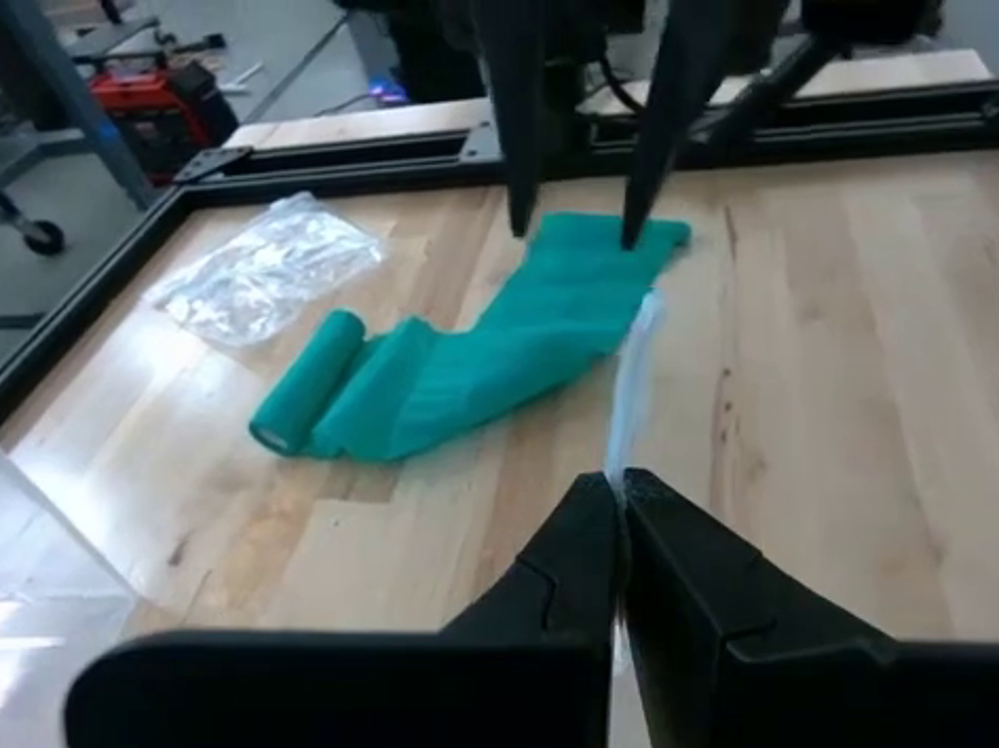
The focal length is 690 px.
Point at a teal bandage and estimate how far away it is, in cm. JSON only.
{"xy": [478, 362], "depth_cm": 40.4}
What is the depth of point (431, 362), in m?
0.416
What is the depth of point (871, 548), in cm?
31.0
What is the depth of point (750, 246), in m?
0.477
